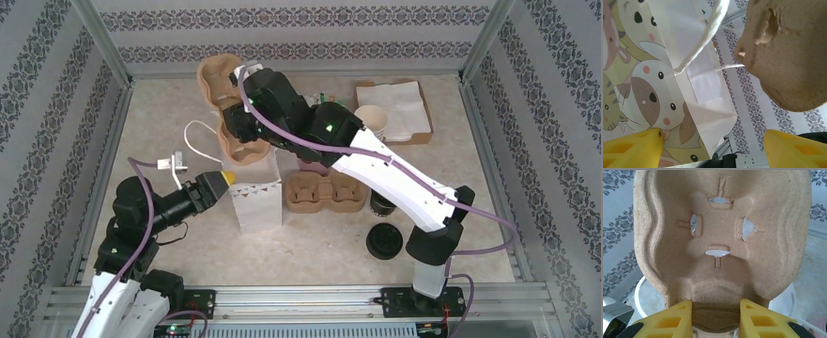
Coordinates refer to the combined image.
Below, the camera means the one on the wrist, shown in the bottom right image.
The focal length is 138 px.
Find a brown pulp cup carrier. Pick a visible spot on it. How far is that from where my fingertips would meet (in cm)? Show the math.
Where the fingertips would meet: at (715, 307), depth ≈ 9.3 cm
Brown pulp cup carrier: at (718, 229), depth ≈ 11.7 cm
Forward = object depth - fingertip depth = 11.7 - 9.3 = 2.4 cm
Right of the fingertips ≈ 0.2 cm
Down from the fingertips ≈ -5.7 cm
Distance = √(forward² + right² + down²) = √(2.4² + 0.2² + (-5.7)²) = 6.2 cm
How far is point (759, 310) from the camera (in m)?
0.07
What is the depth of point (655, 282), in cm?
8.5
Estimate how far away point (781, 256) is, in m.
0.09
